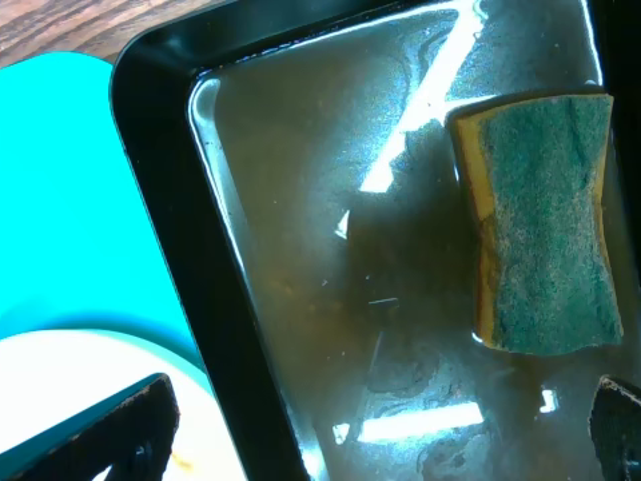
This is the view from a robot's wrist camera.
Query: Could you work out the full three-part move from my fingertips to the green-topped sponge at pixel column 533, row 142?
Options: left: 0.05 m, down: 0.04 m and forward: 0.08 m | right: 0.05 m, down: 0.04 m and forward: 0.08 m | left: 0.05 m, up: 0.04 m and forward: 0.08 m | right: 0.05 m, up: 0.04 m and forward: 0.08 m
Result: right: 0.05 m, up: 0.04 m and forward: 0.08 m
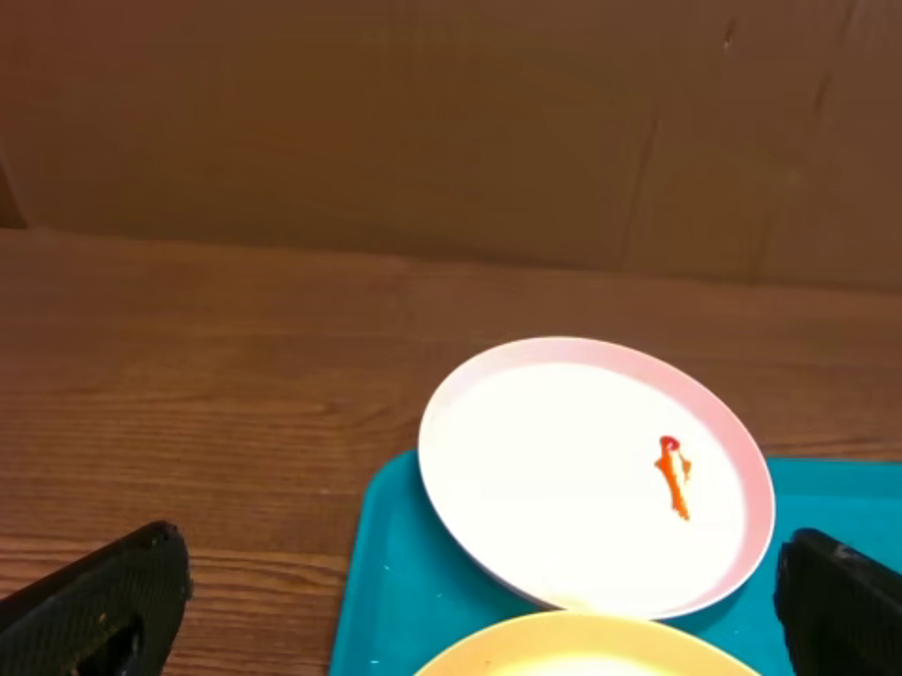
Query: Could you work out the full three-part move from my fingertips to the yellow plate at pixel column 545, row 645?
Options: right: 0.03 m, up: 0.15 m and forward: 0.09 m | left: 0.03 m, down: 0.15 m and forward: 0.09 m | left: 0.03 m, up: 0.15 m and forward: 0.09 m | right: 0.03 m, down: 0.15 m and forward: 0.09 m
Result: right: 0.03 m, down: 0.15 m and forward: 0.09 m
